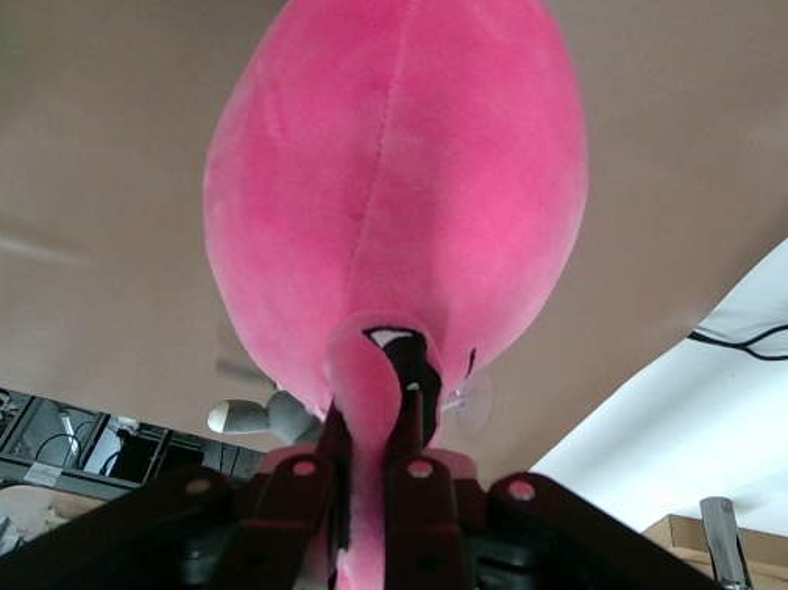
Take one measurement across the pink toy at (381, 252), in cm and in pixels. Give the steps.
True size ≈ 11.1 cm
Opposite edges: (210, 152), (520, 333)
Size in pixels = √((520 − 210)² + (333 − 152)²) = 359 px
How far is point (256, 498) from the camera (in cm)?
11.5
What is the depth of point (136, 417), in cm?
121.1
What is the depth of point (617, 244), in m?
0.707
